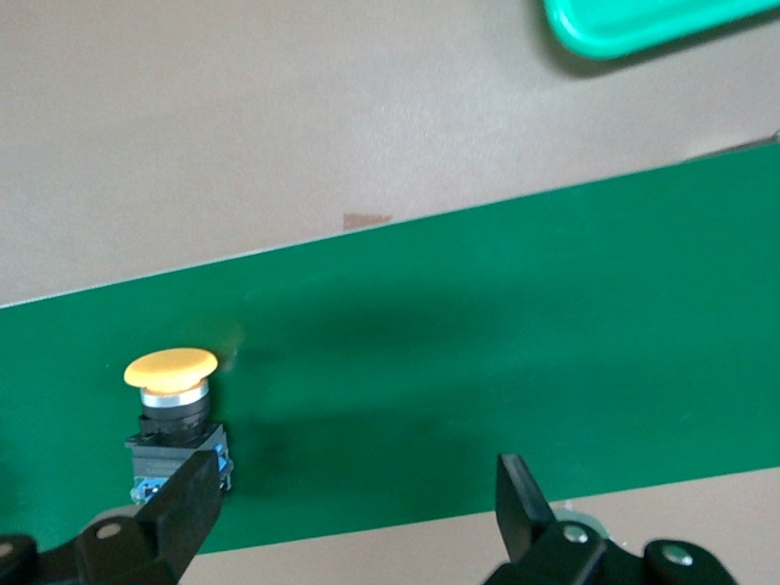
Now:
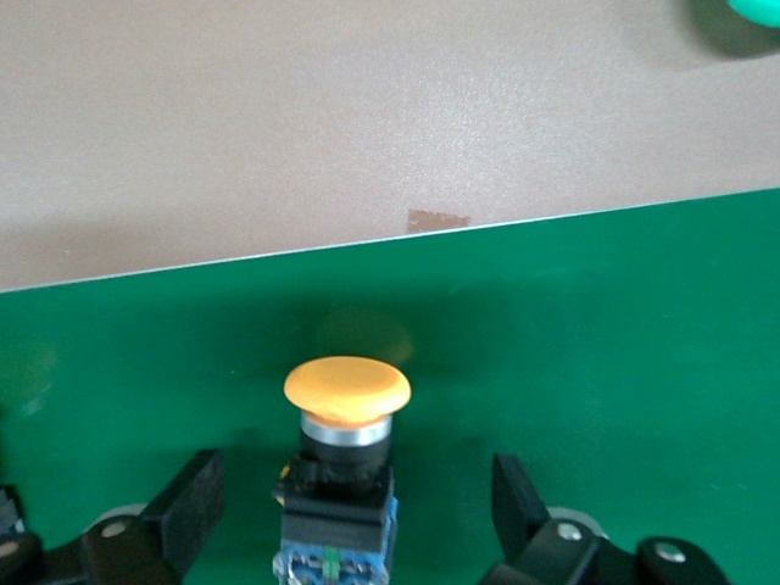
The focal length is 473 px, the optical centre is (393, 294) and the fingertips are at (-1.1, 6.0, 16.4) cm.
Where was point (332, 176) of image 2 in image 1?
[281, 191]
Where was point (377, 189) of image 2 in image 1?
[317, 199]
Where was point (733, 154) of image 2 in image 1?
[590, 152]
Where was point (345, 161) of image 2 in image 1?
[291, 179]
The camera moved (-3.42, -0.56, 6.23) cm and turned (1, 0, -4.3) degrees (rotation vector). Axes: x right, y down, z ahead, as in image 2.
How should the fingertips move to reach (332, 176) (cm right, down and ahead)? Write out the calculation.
In image 1: (281, 191)
Lens distortion: small
Without the rotation = (281, 191) rotated by (-1, 0, 4.3) degrees = (289, 192)
Shift in x = 289 − 332 = -43 px
Pixels from centre = 289 − 393 = -104 px
Depth = (focal length × move right − pixels from centre × move ahead) / shift = (473 × (-3.42) − (-104) × 6.23) / (-43) = (-1617.66 − (-647.92)) / (-43) = -969.74 / (-43) = 22.6 cm
Right of the camera = (x − centre x) × depth / focal length = (332 − 393) × 22.6 / 473 = -2.9 cm
Down from the camera = (y − centre y) × depth / focal length = (176 − 294) × 22.6 / 473 = -5.6 cm
Offset = (right, down, depth) − fingertips = (-2.9, -5.6, 22.6) − (-1.1, 6.0, 16.4) = (-1.8, -11.6, 6.2) cm
Would the fingertips close on that exact spot? no
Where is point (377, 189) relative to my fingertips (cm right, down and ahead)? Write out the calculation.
In image 1: (317, 199)
Lens distortion: small
Without the rotation = (317, 199) rotated by (-1, 0, 4.3) degrees = (324, 202)
Shift in x = 324 − 377 = -53 px
Pixels from centre = 324 − 393 = -69 px
Depth = (focal length × move right − pixels from centre × move ahead) / shift = (473 × (-3.42) − (-69) × 6.23) / (-53) = (-1617.66 − (-429.87)) / (-53) = -1187.79 / (-53) = 22.4 cm
Right of the camera = (x − centre x) × depth / focal length = (377 − 393) × 22.4 / 473 = -0.8 cm
Down from the camera = (y − centre y) × depth / focal length = (189 − 294) × 22.4 / 473 = -5.0 cm
Offset = (right, down, depth) − fingertips = (-0.8, -5.0, 22.4) − (-1.1, 6.0, 16.4) = (0.3, -11.0, 6.0) cm
Would the fingertips close on that exact spot? no
